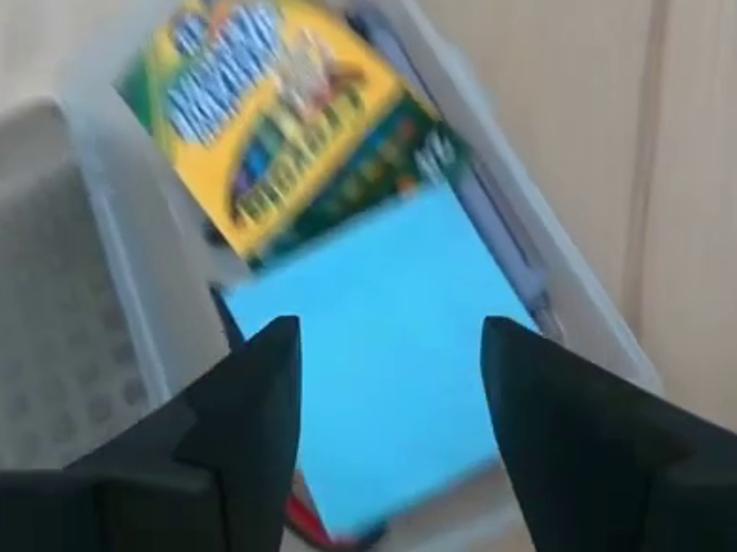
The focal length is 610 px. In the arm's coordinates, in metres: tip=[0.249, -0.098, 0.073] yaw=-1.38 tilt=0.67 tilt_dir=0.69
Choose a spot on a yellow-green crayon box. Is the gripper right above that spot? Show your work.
Yellow-green crayon box: pixel (269, 118)
Spot straight below the gripper: (455, 357)
Offset right in the picture ≈ -0.052 m
Offset up in the picture ≈ 0.073 m
Picture right, in the arm's axes = (cos(yaw), sin(yaw)) = (cos(-1.38), sin(-1.38)) = (0.190, -0.982)
Picture up, in the arm's axes = (-sin(yaw), cos(yaw)) = (0.982, 0.190)
Move = offset right × picture right + offset up × picture up = -0.052 × (0.190, -0.982) + 0.073 × (0.982, 0.190) = (0.062, 0.065) m
New position = tip + move = (0.249, -0.098) + (0.062, 0.065) = (0.311, -0.033) m
Distance to move = √(0.062² + 0.065²) = 0.090 m
Lined up (within 0.02 m)? 0.090 ≥ 0.02, so no
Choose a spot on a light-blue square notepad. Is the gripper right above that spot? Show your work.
Light-blue square notepad: pixel (403, 339)
Spot straight below the gripper: (455, 357)
Offset right in the picture ≈ -0.014 m
Offset up in the picture ≈ 0.005 m
Picture right, in the arm's axes = (cos(yaw), sin(yaw)) = (cos(-1.38), sin(-1.38)) = (0.190, -0.982)
Picture up, in the arm's axes = (-sin(yaw), cos(yaw)) = (0.982, 0.190)
Move = offset right × picture right + offset up × picture up = -0.014 × (0.190, -0.982) + 0.005 × (0.982, 0.190) = (0.002, 0.015) m
New position = tip + move = (0.249, -0.098) + (0.002, 0.015) = (0.251, -0.083) m
Distance to move = √(0.002² + 0.015²) = 0.015 m
Lined up (within 0.02 m)? 0.015 < 0.02, so yes
